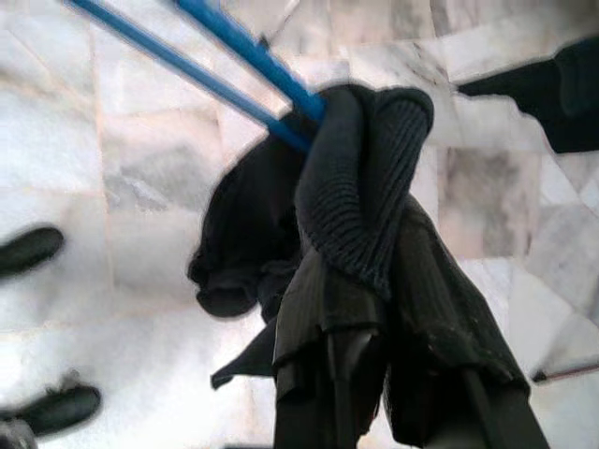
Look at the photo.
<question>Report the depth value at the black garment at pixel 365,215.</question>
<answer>Its depth is about 6.5 centimeters.</answer>
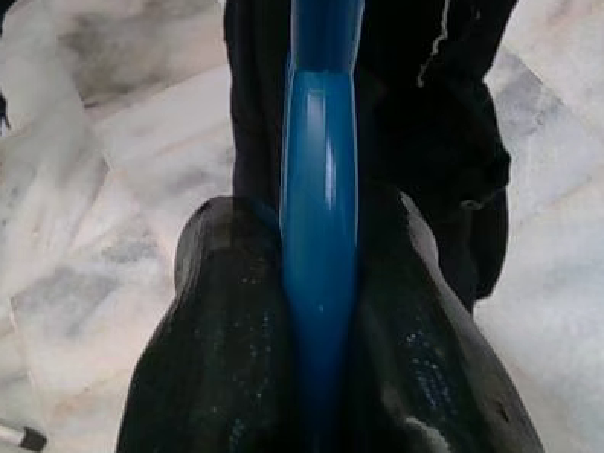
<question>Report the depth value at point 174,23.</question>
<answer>Its depth is about 104.7 centimeters.</answer>
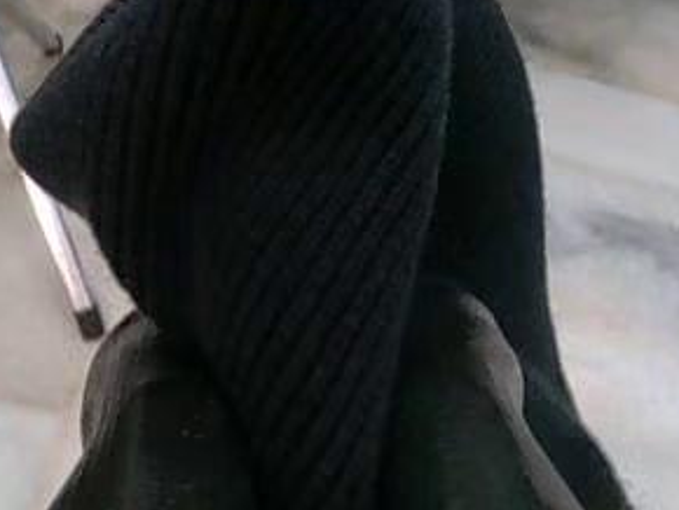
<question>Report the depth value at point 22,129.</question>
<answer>Its depth is about 8.3 centimeters.</answer>
